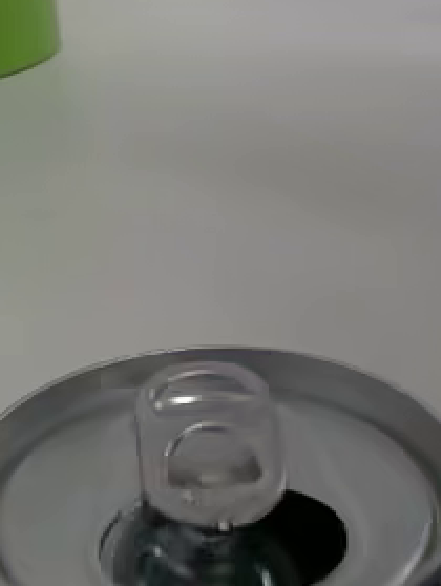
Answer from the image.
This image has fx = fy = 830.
- Which is further off, the surface at (299, 11) or the surface at (261, 133)?
- the surface at (299, 11)
- the surface at (28, 202) further from lens than the surface at (61, 118)
(Y/N)
- N
- I'm wondering how far the surface at (61, 118) is from the surface at (28, 202).
- ~9.8 cm
- Measure how far the surface at (261, 133) and the surface at (87, 303) are from each other.
- ~17.0 cm
- How far is the surface at (400, 372) from the surface at (299, 11)?
- ~42.7 cm
- Tell me the distance from the camera to the surface at (253, 152).
- ~41.2 cm
- Along the viewing direction, how far away is the surface at (400, 372)?
- ~26.3 cm
